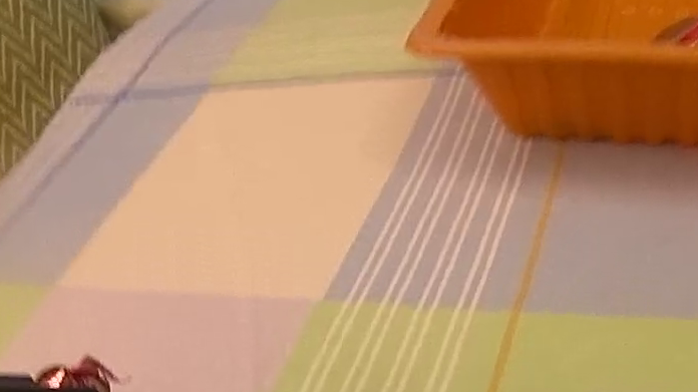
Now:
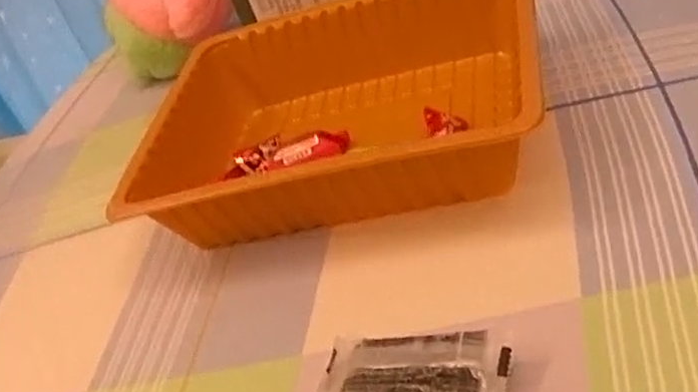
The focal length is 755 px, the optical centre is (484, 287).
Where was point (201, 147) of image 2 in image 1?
[515, 5]
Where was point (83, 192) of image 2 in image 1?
[303, 35]
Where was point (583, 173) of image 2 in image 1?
out of view
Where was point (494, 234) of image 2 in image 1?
out of view
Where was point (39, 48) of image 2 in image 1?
out of view
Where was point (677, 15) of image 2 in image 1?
out of view
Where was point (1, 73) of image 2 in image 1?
out of view
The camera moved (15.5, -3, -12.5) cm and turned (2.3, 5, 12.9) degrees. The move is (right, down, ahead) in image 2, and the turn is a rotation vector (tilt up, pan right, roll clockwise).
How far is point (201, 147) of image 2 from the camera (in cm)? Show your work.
Match in image 1: (515, 5)
Lens distortion: too large to triangulate
Depth by eye ≈ 51.1 cm
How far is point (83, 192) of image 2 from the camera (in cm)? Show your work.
Match in image 1: (303, 35)
Lens distortion: too large to triangulate
Depth by eye ≈ 58.5 cm
